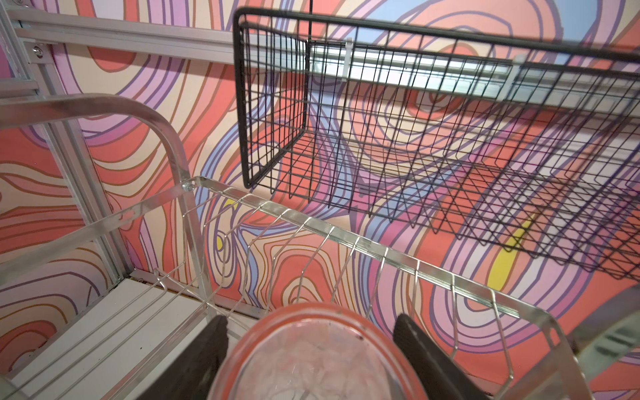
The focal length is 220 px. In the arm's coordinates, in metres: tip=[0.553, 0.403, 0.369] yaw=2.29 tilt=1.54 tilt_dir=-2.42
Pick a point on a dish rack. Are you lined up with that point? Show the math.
Dish rack: pixel (545, 384)
Spot straight below the gripper: (304, 327)
Gap right in the image ≈ 0.144 m
Gap up in the image ≈ 0.005 m, ignoring height (the point only appears below the landing spot because of the viewpoint)
Image right, in the arm's axes = (cos(yaw), sin(yaw)) = (cos(2.29), sin(2.29)) = (-0.659, 0.752)
Image up, in the arm's axes = (-sin(yaw), cos(yaw)) = (-0.752, -0.659)
Move = gap right * image right + gap up * image up = 0.144 * (-0.659, 0.752) + 0.005 * (-0.752, -0.659) = (-0.099, 0.105) m
Goal = tip + move = (0.553, 0.403) + (-0.099, 0.105) = (0.454, 0.508) m
Distance to move = sqrt((-0.099)^2 + 0.105^2) = 0.144 m
Lined up (within 0.02 m)? 0.144 >= 0.02, so no
